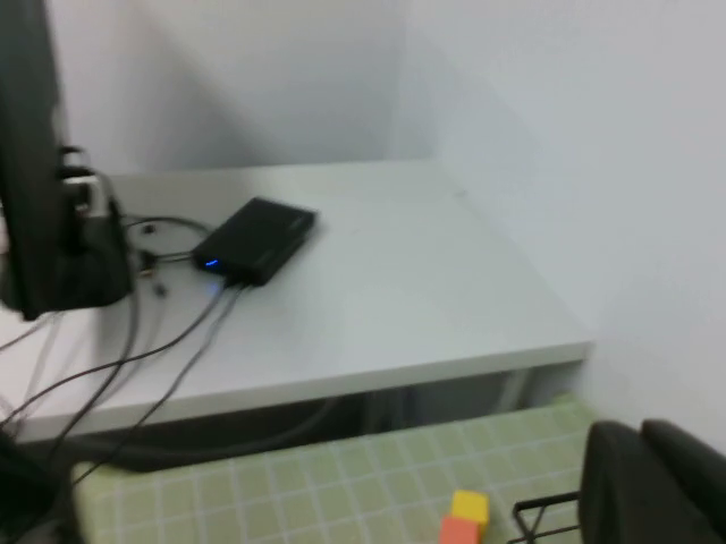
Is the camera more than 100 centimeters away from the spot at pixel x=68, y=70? yes
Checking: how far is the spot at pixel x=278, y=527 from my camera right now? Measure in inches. Estimated at 28.1 inches.
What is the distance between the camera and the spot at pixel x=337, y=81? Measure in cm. Looks like 154.3 centimeters.
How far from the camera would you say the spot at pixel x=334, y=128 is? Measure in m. 1.612 meters from the camera.
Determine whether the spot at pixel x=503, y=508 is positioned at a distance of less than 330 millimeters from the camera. no
